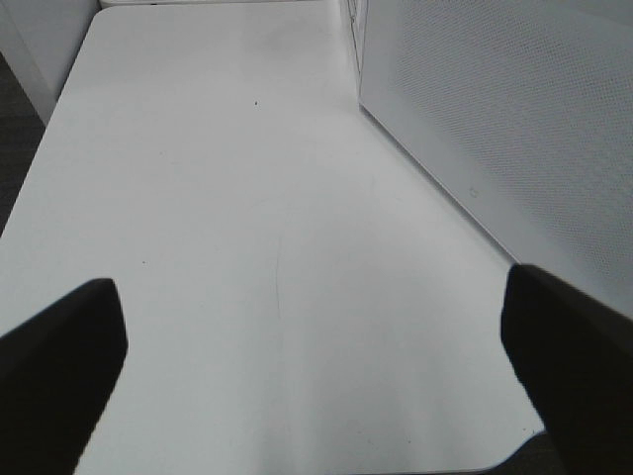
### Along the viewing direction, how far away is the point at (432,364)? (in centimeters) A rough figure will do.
37

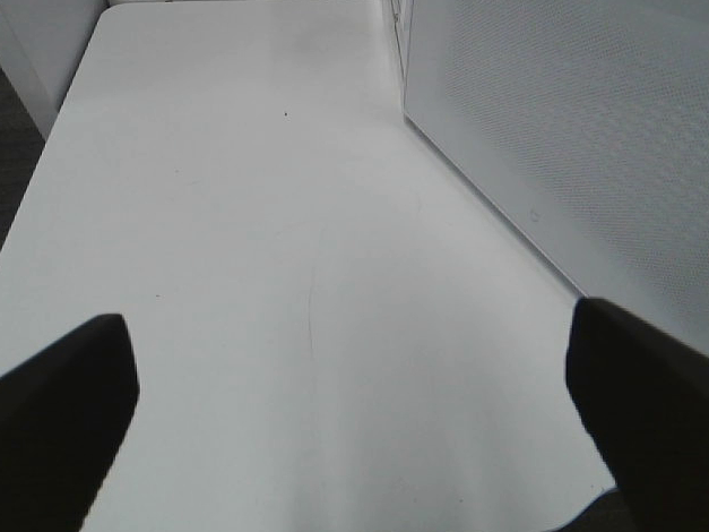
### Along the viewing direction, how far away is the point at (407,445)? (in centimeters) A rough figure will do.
36

